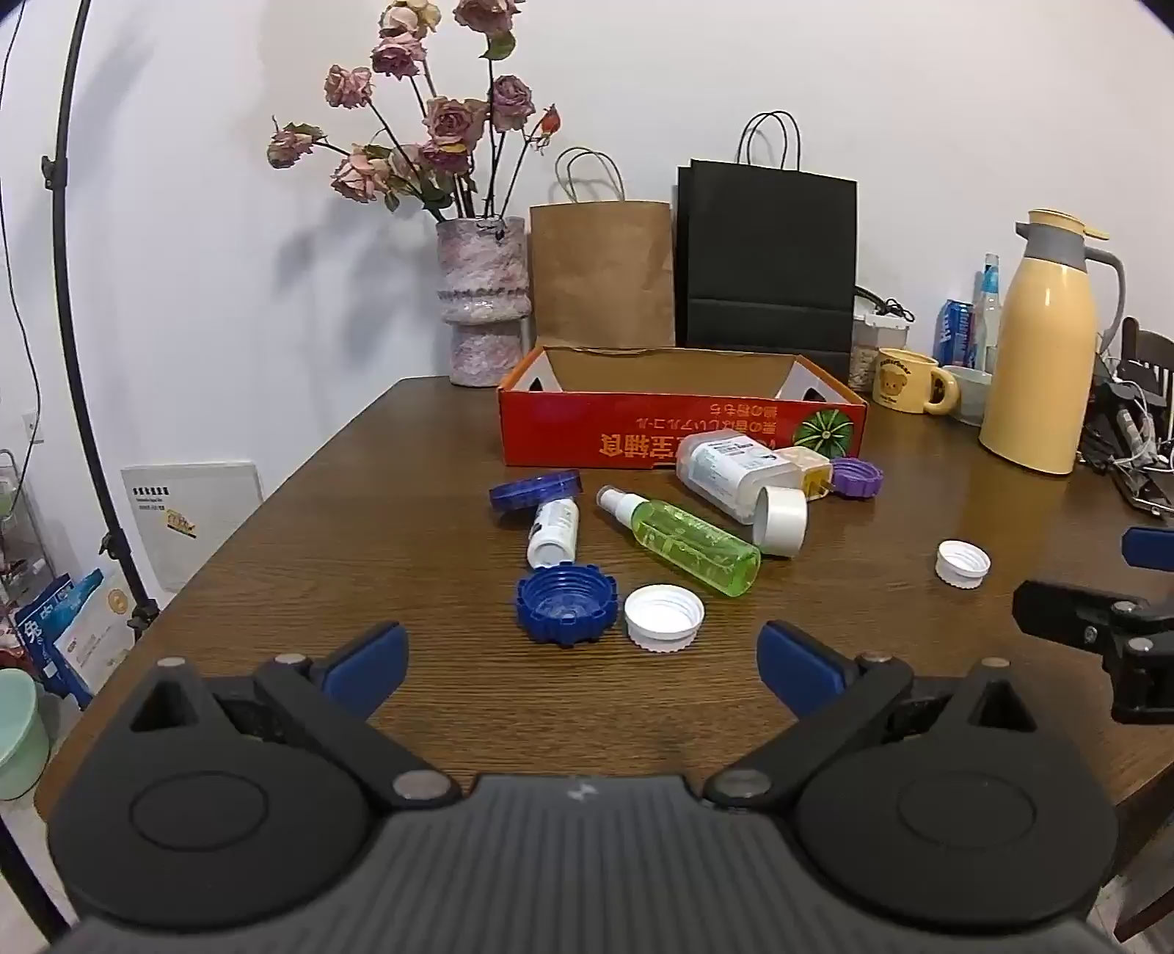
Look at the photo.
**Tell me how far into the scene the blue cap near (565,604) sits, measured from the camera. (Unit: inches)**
11.1 in.

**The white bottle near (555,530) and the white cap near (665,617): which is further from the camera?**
The white bottle.

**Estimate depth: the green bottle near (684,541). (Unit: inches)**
12.4 in.

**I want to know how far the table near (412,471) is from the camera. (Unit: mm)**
487 mm.

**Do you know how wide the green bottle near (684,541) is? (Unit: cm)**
3.2 cm.

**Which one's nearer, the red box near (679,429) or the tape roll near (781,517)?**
The tape roll.

